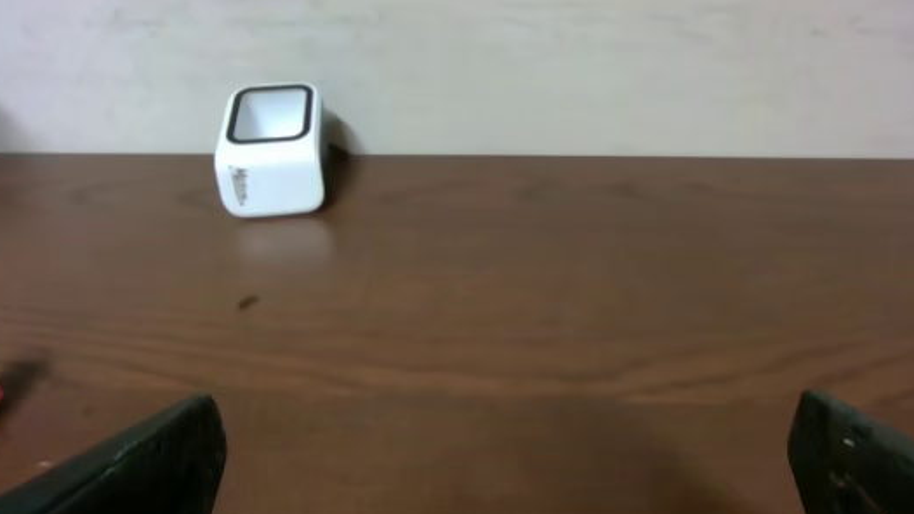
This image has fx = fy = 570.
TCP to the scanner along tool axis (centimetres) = 39.4
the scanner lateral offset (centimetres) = 19.6 left
